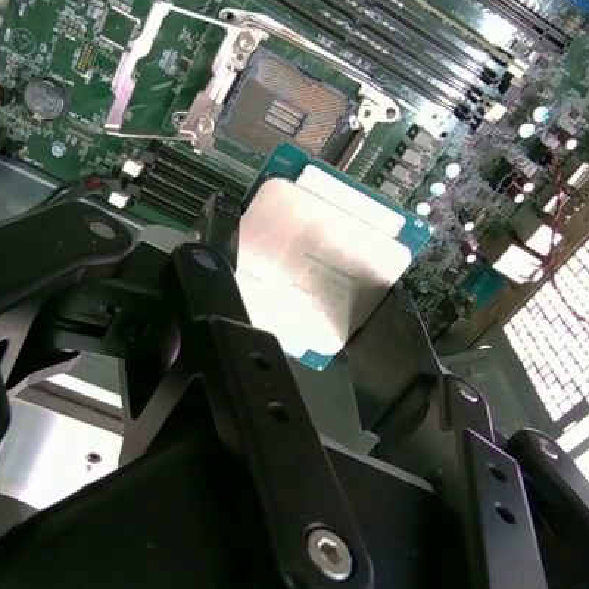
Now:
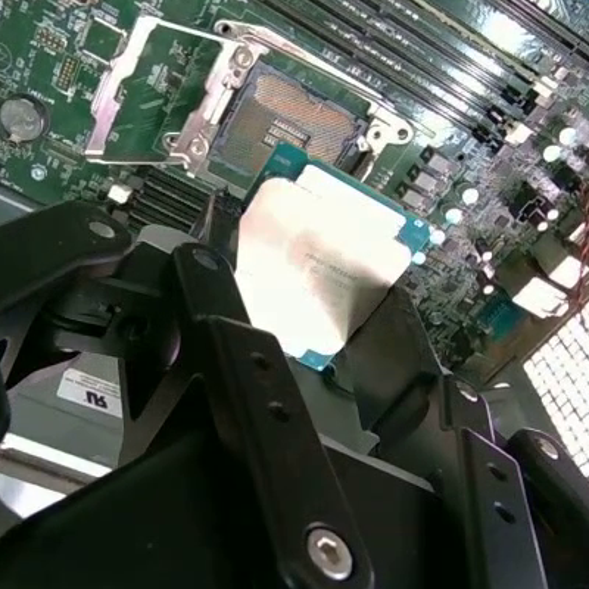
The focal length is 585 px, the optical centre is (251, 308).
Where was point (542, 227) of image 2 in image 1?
[519, 199]
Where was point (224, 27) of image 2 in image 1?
[228, 15]
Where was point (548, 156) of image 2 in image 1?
[523, 133]
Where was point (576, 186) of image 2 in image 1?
[548, 160]
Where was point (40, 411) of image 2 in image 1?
hidden
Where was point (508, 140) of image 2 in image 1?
[486, 118]
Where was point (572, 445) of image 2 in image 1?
[545, 394]
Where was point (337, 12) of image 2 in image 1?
[330, 1]
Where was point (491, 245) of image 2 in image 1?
[473, 216]
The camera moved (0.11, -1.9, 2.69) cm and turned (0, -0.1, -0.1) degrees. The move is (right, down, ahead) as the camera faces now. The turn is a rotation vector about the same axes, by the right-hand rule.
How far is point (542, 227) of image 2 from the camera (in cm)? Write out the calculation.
Same point in image 1: (519, 199)
Lens distortion: small
Corrected for the turn = (519, 199) rotated by (0, 0.1, 0.1) degrees = (520, 199)
Shift in y = 199 - 227 = -28 px
Pixels from centre = 199 - 308 = -109 px
Depth = (focal length × move down - pixels from centre × move ahead) / shift = (585 × (-1.9) - (-109) × 2.69) / (-28) = (-1111.5 - (-293.21)) / (-28) = -818.29 / (-28) = 29.2 cm
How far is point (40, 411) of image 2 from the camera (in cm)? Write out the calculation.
Same point in image 1: hidden, so can't triangulate
Estimated depth ≈ 20.9 cm
